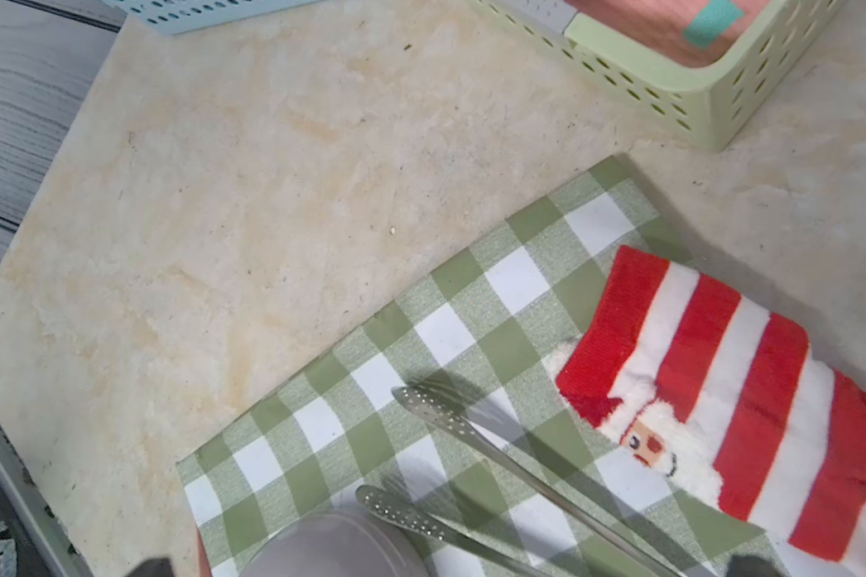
I want to know the distance between the gripper fingertips and the checked cloth at (358, 411). Reply in plain English.
Roughly 227 millimeters.
I want to know the distance between the gripper fingertips and the red-and-white striped Santa sock at (746, 404). Reply in plain English.
Roughly 165 millimeters.
